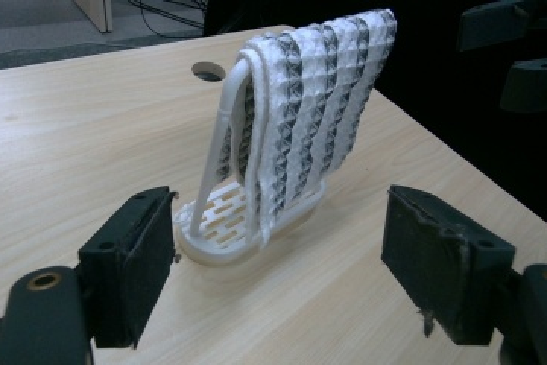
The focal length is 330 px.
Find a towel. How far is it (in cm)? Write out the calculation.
Pixel: (315, 64)
Endpoints: (246, 228), (326, 21)
Size in pixels = √((326 − 246)² + (228 − 21)²) = 222 px
Real size ≈ 13.2 cm
Depth = focal length × real size ÷ size in pixels = 330 × 13.2 ÷ 222 = 19.6 cm
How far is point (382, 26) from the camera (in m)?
0.22
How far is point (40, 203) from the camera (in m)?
0.29
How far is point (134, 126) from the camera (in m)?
0.37
